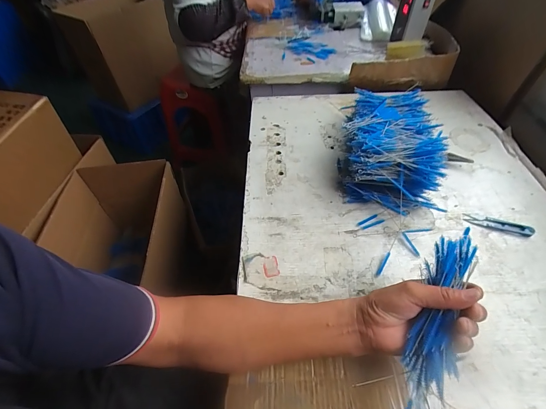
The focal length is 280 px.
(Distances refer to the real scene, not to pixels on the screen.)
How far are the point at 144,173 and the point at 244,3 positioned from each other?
684mm

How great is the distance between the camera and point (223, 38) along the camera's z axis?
1.138m

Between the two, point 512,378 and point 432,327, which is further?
point 512,378

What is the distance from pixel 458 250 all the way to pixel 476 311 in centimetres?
7.5

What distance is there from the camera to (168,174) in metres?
1.019

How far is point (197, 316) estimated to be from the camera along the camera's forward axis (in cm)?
35.0

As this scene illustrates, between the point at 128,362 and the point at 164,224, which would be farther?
the point at 164,224

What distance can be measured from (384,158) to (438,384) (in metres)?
0.333

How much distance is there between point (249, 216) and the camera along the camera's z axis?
1.734 feet

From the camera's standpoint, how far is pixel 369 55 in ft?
3.016

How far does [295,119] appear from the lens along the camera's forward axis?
2.411ft

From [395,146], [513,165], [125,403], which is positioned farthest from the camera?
[513,165]

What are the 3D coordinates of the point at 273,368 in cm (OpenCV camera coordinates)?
(0.0, 21.2, 36.5)

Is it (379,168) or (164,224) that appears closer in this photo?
(379,168)

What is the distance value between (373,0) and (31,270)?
1476 mm

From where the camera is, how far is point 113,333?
28.2cm

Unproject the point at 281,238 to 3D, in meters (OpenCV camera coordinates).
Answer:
(0.015, 0.059, 0.497)

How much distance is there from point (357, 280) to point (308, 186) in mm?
216

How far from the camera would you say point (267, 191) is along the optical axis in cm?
57.0

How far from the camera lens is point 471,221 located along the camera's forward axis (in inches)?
19.98

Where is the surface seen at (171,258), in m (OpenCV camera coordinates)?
(-0.436, 0.235, 1.217)

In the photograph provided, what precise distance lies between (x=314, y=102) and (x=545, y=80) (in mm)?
539

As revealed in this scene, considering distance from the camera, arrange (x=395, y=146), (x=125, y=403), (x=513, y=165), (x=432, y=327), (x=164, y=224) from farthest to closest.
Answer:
(x=164, y=224) > (x=513, y=165) > (x=395, y=146) > (x=125, y=403) > (x=432, y=327)
